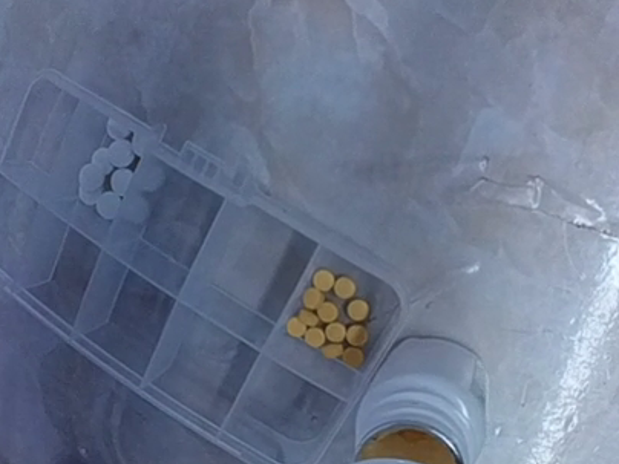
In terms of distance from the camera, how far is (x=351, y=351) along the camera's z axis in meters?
0.144

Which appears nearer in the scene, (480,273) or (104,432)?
(480,273)

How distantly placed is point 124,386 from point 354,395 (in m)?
0.075

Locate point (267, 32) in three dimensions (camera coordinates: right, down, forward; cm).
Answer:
(-1.2, -5.4, 14.2)

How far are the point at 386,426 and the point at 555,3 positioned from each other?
0.113 meters

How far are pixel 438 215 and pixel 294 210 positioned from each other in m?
0.038

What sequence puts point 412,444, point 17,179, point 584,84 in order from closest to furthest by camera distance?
point 412,444 → point 584,84 → point 17,179

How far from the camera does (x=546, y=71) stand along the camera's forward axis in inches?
5.00

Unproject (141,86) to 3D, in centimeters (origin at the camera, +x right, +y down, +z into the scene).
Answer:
(-5.0, -4.3, 15.2)

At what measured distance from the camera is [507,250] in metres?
0.134

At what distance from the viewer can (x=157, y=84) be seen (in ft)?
0.495

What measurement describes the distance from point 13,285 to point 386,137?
0.445 feet

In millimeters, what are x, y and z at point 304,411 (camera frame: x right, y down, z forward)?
(-2, 52, 152)

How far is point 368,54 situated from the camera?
0.137m

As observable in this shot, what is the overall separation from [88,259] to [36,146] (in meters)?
0.042

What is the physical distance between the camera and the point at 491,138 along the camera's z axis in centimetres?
13.2

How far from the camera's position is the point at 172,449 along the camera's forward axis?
0.164 metres

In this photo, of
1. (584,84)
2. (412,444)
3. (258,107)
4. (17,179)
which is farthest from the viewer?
(17,179)

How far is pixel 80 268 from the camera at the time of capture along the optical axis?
6.42 inches

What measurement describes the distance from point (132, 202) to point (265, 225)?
4.2 cm

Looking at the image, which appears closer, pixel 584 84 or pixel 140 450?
pixel 584 84

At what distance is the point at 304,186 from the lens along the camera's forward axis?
144mm

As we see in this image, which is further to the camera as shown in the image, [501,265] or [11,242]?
[11,242]
